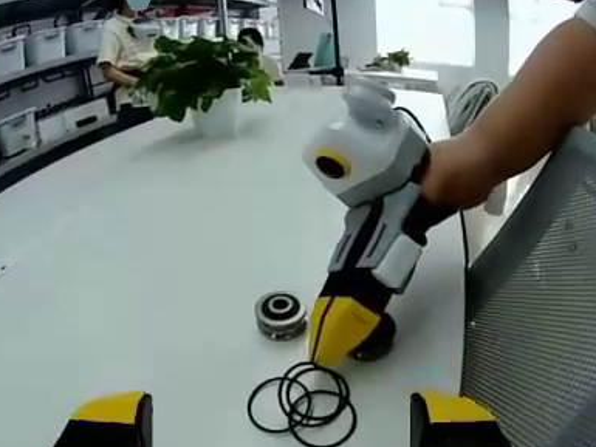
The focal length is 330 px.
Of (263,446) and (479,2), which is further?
(479,2)

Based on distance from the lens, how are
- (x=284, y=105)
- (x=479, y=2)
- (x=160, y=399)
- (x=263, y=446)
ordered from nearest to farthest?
(x=263, y=446) → (x=160, y=399) → (x=284, y=105) → (x=479, y=2)

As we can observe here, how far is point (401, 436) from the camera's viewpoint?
16.8 cm

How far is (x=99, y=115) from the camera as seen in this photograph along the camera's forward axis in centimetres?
216.7

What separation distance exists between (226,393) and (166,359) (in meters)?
0.063

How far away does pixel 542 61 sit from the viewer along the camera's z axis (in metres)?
0.205

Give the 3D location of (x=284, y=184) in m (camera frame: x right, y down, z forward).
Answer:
(-0.022, -0.062, 0.522)

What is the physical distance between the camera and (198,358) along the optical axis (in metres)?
0.236

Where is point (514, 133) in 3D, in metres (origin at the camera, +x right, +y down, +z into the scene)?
(0.181, -0.080, 0.226)

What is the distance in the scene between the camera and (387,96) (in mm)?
209

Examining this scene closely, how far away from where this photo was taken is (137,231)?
1.394 feet

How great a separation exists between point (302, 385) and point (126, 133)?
1253 millimetres

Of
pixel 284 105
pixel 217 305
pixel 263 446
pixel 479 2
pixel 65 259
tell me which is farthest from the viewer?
pixel 479 2

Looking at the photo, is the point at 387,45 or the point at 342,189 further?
the point at 387,45

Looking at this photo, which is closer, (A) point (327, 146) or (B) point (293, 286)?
(A) point (327, 146)

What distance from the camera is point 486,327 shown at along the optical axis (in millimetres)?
260

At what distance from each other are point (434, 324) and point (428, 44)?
5.395 metres

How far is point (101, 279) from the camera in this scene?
33.3cm

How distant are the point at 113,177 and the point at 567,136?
801mm

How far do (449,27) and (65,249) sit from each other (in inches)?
219.50

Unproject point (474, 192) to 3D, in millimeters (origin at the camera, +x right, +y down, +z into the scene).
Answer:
(140, -27, 235)

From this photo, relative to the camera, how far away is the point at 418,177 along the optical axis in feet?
0.737

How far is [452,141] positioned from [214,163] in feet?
1.685
